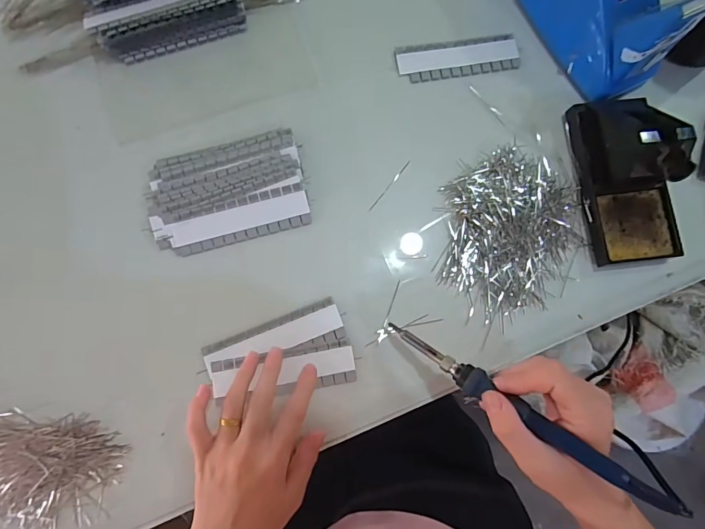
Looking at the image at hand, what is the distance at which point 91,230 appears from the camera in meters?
0.374

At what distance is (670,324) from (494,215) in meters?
0.612

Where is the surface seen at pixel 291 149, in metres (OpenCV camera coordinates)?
(-0.059, -0.111, 0.382)

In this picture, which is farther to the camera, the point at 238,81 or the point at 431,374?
the point at 238,81

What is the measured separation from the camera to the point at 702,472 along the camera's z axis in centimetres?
108.8

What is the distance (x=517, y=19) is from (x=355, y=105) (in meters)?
0.194

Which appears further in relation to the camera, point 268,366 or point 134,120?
point 134,120

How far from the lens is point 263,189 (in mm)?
371

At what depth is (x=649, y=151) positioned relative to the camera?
332 millimetres

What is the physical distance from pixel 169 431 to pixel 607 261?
1.392ft

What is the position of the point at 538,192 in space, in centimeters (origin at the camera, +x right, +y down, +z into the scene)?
(17.8, -7.0, 38.2)

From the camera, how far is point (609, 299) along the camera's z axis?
38.0 cm

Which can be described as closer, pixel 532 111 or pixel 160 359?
pixel 160 359

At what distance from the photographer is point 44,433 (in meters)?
0.340

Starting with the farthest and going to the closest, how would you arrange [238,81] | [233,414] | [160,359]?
[238,81] → [160,359] → [233,414]

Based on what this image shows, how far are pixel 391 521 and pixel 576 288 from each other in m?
0.287

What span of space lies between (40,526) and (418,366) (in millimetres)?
342

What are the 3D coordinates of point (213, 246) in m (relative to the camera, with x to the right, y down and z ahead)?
(-0.130, -0.016, 0.371)

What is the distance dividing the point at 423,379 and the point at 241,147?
0.906 ft

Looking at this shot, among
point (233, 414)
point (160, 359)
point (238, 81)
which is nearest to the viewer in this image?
point (233, 414)

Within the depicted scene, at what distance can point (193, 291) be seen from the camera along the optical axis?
37.1 cm

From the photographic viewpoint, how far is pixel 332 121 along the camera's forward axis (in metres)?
0.394

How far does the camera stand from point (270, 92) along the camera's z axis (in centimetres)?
40.0
